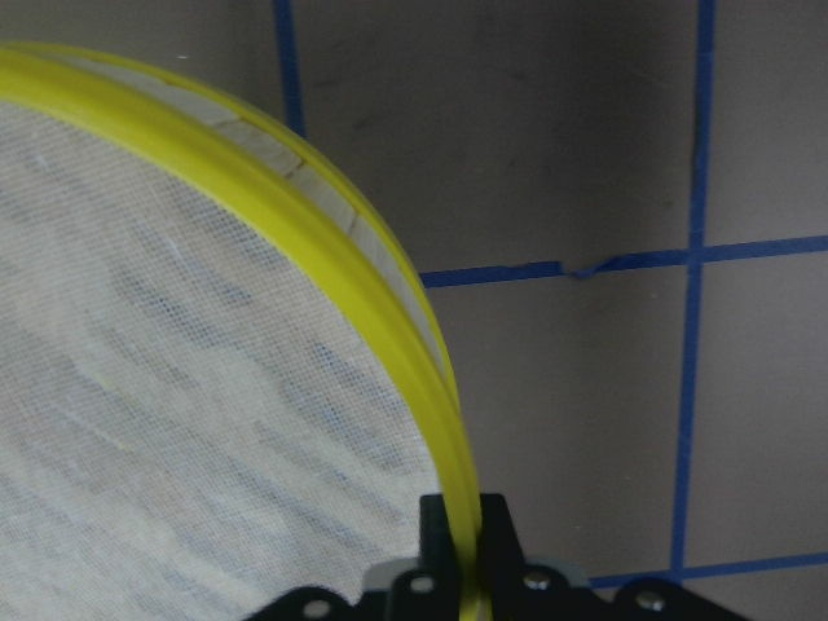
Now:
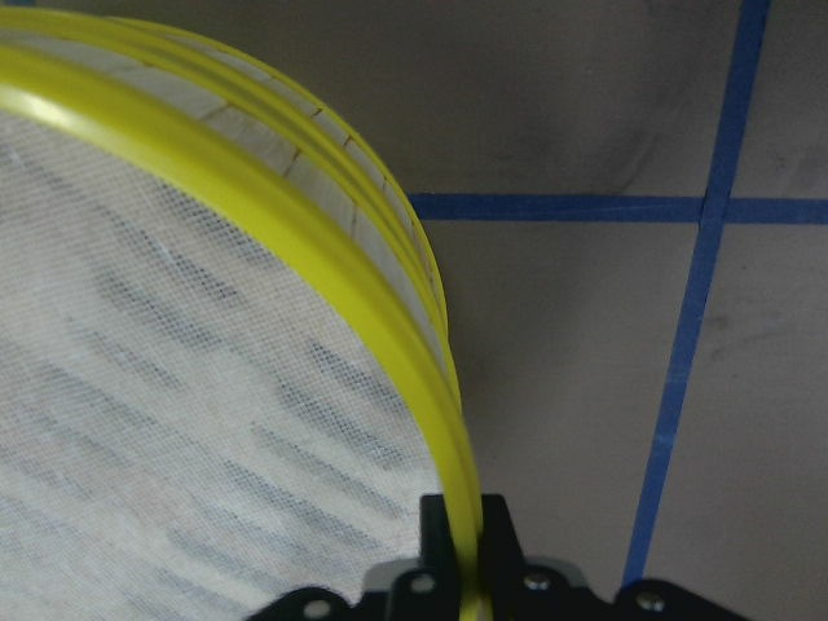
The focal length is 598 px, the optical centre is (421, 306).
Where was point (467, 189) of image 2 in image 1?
hidden
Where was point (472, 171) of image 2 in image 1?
hidden
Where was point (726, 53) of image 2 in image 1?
hidden
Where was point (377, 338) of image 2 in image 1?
moved
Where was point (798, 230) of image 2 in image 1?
hidden
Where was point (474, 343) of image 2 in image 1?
hidden
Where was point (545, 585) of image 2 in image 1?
on the gripper
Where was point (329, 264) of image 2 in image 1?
moved
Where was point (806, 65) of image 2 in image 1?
hidden
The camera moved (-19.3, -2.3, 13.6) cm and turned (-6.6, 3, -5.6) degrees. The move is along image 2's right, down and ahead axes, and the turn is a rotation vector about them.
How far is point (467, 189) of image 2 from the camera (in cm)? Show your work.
Same point in image 1: hidden, so can't triangulate
Estimated depth ~ 21.9 cm
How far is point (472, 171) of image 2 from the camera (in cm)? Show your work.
Same point in image 1: hidden, so can't triangulate
Estimated depth ~ 21.6 cm
